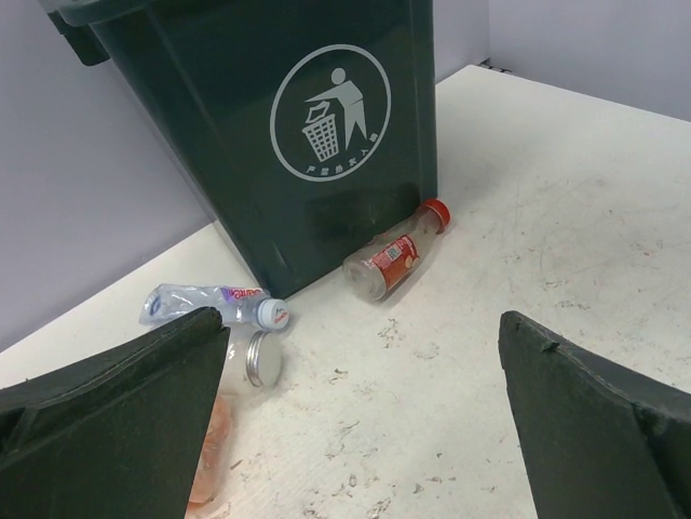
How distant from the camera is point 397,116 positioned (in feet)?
1.58

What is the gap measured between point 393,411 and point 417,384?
0.113 ft

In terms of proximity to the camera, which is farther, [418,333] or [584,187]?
[584,187]

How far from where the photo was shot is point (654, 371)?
1.275ft

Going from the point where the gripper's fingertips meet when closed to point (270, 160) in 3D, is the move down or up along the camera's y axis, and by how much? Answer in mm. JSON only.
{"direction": "up", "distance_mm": 108}

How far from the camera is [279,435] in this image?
1.441 feet

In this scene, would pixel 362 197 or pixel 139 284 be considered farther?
pixel 139 284

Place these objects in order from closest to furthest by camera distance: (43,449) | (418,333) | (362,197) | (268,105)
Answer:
(43,449), (268,105), (418,333), (362,197)

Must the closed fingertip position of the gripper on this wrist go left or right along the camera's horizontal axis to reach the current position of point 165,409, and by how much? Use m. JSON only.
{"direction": "left", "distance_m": 0.046}

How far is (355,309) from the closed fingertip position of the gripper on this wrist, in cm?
37.5

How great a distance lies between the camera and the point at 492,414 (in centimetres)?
40.1

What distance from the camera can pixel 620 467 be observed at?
0.07 meters

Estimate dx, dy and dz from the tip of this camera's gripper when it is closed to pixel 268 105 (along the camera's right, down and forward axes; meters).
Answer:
(-0.069, -0.148, 0.249)

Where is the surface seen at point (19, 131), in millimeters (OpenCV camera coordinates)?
(-351, -138, 526)

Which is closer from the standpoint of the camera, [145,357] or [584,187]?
[145,357]

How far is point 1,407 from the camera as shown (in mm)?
72

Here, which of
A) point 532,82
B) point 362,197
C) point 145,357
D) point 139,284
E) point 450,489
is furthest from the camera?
point 532,82

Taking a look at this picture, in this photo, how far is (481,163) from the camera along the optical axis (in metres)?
0.65

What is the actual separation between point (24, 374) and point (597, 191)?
730mm

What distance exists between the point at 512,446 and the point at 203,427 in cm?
32.0

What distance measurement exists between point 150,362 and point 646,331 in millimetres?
453

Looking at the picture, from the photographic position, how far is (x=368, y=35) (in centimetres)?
41.1

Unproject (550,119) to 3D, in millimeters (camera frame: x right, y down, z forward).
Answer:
(309, -211, 687)

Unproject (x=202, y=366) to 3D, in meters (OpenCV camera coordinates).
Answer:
(-0.039, 0.029, 0.132)

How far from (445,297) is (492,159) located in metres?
0.26

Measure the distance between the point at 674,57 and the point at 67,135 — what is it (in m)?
0.80

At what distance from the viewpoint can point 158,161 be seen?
62.5cm
